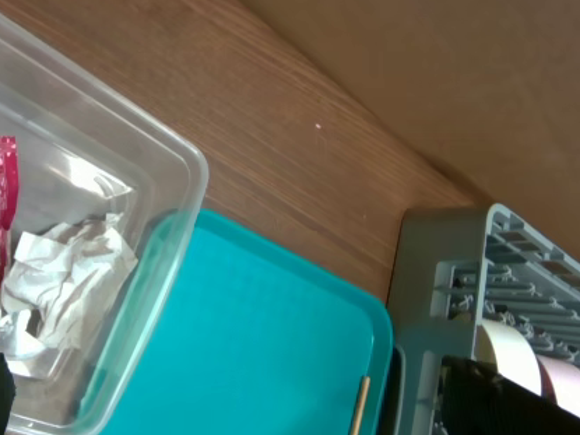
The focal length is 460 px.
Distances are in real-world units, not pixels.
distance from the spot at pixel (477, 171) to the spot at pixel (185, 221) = 45.2cm
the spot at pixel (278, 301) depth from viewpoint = 43.9cm
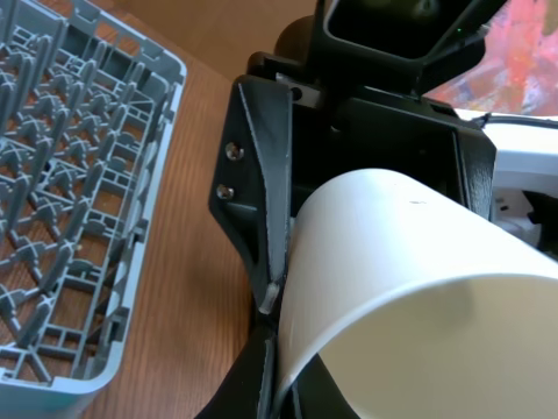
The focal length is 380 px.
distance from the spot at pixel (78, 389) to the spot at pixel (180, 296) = 21.2cm
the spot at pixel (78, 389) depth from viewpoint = 25.6cm
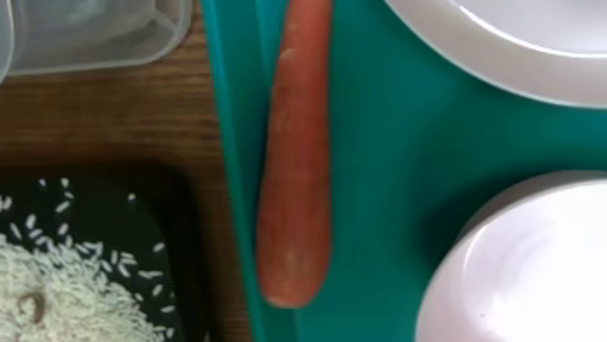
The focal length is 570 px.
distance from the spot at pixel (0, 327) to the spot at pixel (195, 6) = 17.4cm
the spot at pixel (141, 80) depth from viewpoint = 23.5cm
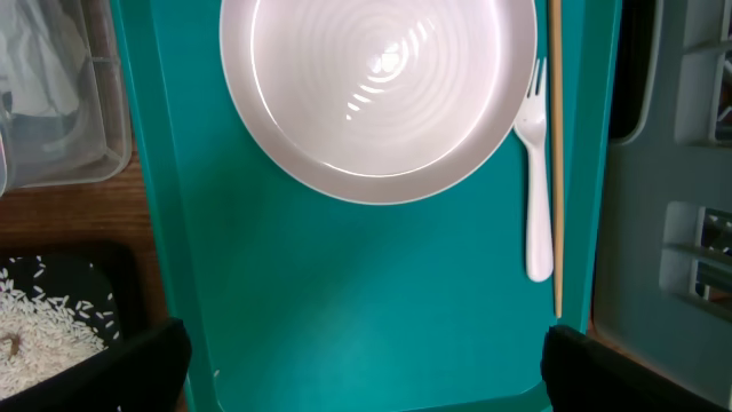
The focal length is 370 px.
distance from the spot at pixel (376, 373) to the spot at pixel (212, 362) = 12.5cm
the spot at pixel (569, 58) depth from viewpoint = 24.9cm
